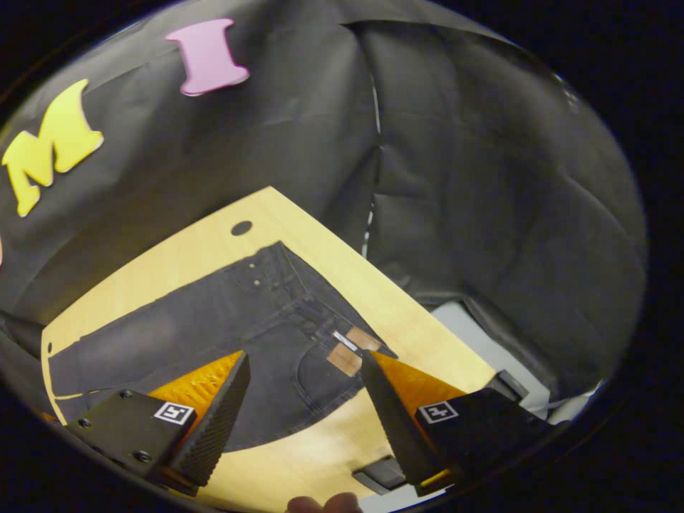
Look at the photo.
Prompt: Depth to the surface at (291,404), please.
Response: 20 centimetres, roughly.

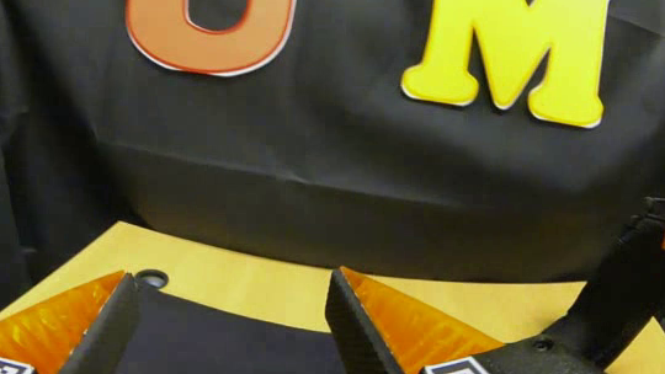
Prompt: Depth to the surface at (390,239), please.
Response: 63 centimetres, roughly.

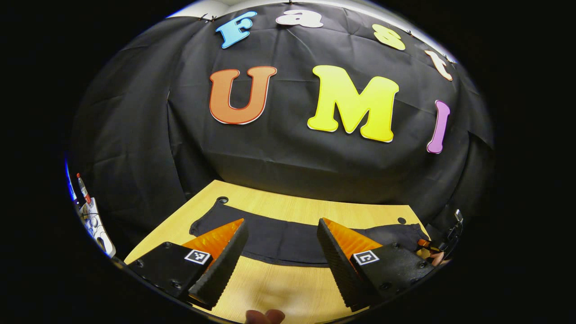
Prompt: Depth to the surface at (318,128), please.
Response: 48 centimetres, roughly.

